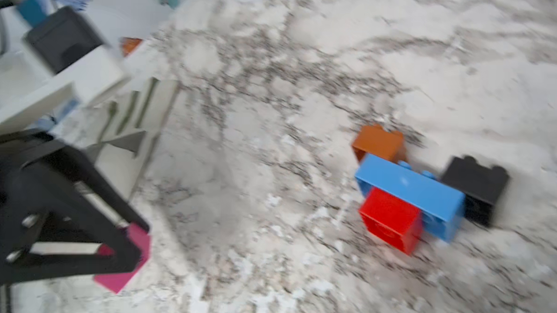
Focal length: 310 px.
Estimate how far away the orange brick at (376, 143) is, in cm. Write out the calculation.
Real size ≈ 3.5 cm
Edges: (351, 143), (404, 143)
Size in pixels = 404 − 351 = 53 px
Depth = focal length × real size / size in pixels = 310 × 3.5 / 53 = 20.5 cm
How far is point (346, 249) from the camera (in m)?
0.220
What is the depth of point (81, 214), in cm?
16.5
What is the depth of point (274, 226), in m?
0.254
